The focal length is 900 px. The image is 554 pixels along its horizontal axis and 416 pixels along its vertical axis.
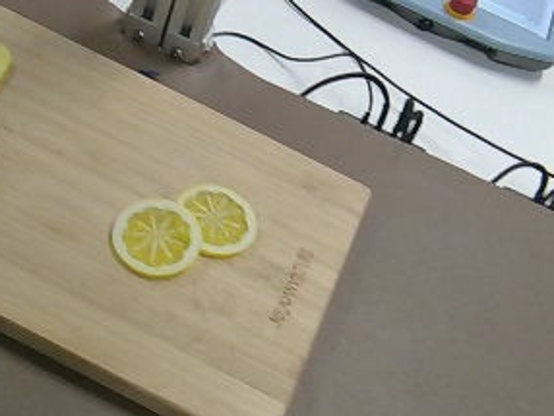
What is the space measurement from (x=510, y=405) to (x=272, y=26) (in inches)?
18.47

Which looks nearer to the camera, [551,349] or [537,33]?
[551,349]

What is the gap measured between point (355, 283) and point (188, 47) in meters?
0.225

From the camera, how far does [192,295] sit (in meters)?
0.550

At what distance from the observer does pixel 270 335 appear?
558 millimetres

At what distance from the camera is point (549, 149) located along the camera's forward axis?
0.962 meters

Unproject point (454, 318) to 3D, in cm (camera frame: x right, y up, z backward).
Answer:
(12.3, -7.7, -63.6)

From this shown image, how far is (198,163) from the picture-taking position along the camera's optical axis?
2.003ft

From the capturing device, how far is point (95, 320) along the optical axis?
51.3 cm

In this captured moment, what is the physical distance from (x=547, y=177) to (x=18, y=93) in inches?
20.76

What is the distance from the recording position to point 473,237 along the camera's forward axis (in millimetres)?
693

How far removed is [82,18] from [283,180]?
0.638 feet

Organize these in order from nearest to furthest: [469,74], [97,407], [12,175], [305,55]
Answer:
[97,407], [12,175], [305,55], [469,74]

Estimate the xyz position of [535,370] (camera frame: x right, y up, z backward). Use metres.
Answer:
(0.178, -0.113, -0.639)

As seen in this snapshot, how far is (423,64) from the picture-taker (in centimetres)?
96.5

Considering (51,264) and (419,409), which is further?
(419,409)

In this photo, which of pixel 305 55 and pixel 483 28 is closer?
pixel 305 55

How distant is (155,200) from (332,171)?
0.148 meters

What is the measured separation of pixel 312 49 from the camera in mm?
917

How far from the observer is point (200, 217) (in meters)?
0.586

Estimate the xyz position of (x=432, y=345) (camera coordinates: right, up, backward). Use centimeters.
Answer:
(10.4, -9.3, -61.5)

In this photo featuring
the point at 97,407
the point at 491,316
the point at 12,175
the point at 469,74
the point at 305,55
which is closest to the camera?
the point at 97,407

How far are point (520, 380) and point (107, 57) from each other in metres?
0.370
